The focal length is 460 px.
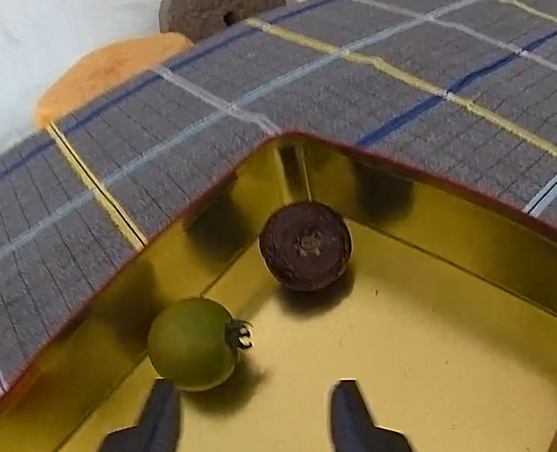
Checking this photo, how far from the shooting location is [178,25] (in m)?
1.422

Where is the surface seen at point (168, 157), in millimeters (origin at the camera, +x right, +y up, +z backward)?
(-73, 46, -300)

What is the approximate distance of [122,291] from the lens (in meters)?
0.171

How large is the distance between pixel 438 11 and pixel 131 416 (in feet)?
1.411

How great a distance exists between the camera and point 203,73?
38.0 cm

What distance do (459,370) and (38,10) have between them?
60.54 inches

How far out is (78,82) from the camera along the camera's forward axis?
2.737 feet

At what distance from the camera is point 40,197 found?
304mm

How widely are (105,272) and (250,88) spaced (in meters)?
0.183

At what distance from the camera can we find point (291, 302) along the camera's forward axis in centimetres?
20.4

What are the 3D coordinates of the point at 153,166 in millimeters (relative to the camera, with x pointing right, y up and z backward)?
(-82, 40, -296)

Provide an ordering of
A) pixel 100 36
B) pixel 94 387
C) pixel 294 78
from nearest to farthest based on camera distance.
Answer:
pixel 94 387 < pixel 294 78 < pixel 100 36

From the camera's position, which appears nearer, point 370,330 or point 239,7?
point 370,330

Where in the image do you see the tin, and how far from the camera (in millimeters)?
(504, 283), 182 millimeters

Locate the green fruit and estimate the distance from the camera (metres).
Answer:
[193, 342], 0.163 metres

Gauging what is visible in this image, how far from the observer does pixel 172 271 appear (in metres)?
0.189

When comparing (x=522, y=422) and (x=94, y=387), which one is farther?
(x=94, y=387)

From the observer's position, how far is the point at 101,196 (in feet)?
0.937

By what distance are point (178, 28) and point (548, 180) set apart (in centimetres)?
143.7
